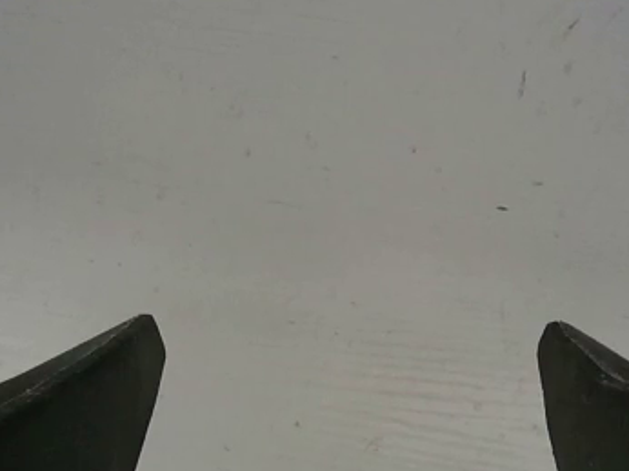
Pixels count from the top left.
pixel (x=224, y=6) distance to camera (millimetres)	395
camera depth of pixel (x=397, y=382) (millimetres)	303
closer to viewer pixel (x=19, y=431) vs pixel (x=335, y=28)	pixel (x=19, y=431)
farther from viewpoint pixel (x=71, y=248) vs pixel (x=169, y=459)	pixel (x=71, y=248)
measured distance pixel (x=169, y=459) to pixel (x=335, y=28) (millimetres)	228
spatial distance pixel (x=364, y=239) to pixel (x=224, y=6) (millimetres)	158
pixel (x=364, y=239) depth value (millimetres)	330
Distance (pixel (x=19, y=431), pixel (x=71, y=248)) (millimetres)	272
